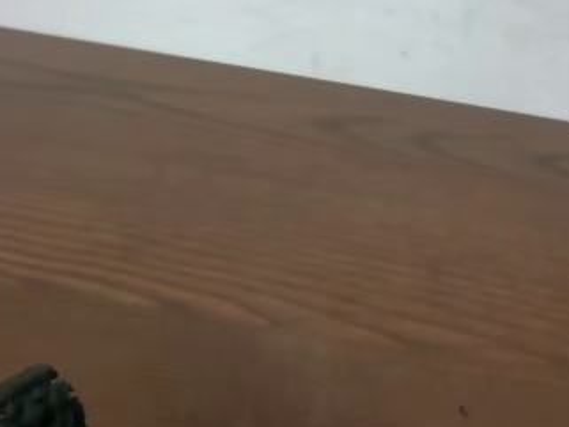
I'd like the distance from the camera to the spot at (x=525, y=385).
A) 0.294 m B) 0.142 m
A)
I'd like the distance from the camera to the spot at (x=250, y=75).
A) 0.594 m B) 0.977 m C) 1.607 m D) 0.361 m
A)
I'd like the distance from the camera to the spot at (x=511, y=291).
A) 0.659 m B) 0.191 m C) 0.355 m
C)
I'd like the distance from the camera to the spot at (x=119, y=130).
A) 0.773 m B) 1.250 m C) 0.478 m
C)
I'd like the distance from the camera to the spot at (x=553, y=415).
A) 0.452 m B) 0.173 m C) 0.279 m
C)
